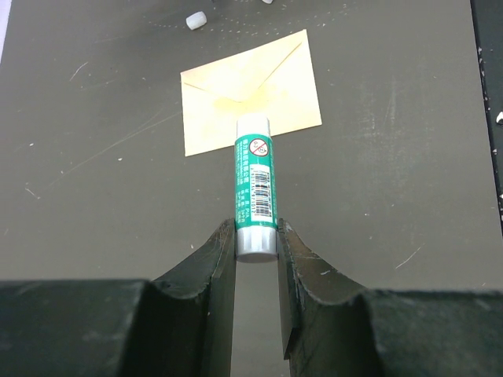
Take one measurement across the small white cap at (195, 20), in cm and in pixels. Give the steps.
Physical size ~ 2.6 cm
Opposite edges: (187, 25), (205, 16)
Apparent size = sqrt((205 - 187)**2 + (25 - 16)**2) = 20 px
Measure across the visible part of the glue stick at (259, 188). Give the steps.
Physical size ~ 1.8 cm
Opposite edges: (235, 188), (275, 188)
Apparent size = 275 - 235 = 40 px
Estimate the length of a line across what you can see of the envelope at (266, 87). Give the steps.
Physical size ~ 15.9 cm
Opposite edges: (183, 107), (313, 77)
Apparent size = sqrt((313 - 183)**2 + (107 - 77)**2) = 133 px
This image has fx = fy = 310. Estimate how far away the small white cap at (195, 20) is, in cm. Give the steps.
Distance from the camera = focal length * physical size / apparent size = 310 * 2.6 / 20 = 40.3 cm
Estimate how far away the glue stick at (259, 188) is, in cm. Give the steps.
Distance from the camera = focal length * physical size / apparent size = 310 * 1.8 / 40 = 13.9 cm
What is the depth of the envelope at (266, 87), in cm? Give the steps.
Distance from the camera = focal length * physical size / apparent size = 310 * 15.9 / 133 = 37.1 cm
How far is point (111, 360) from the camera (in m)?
0.034
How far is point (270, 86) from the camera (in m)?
0.337
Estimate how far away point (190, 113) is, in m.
0.370
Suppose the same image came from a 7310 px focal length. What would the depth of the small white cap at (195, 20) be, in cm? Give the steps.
Distance from the camera = focal length * physical size / apparent size = 7310 * 2.6 / 20 = 950.3 cm
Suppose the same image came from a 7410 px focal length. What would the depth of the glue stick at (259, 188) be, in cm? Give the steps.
Distance from the camera = focal length * physical size / apparent size = 7410 * 1.8 / 40 = 333.4 cm
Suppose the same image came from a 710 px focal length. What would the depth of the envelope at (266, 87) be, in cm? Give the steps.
Distance from the camera = focal length * physical size / apparent size = 710 * 15.9 / 133 = 84.9 cm
